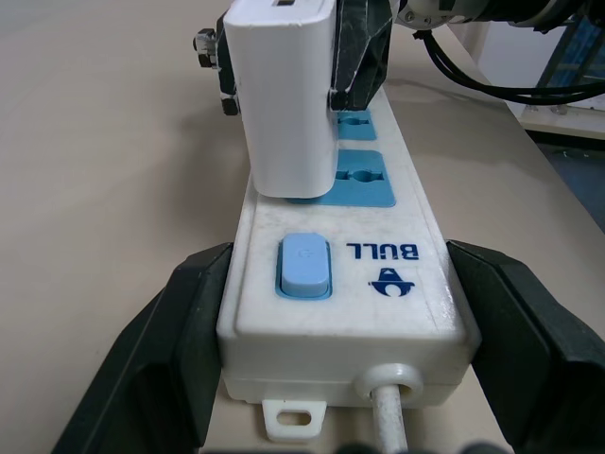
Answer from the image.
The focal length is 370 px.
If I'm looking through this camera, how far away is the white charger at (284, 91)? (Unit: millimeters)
81
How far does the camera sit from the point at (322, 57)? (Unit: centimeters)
7.9
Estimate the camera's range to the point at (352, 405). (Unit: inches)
3.7
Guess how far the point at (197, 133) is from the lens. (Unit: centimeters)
19.7
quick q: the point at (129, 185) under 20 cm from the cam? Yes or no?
yes
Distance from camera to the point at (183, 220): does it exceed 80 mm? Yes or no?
yes
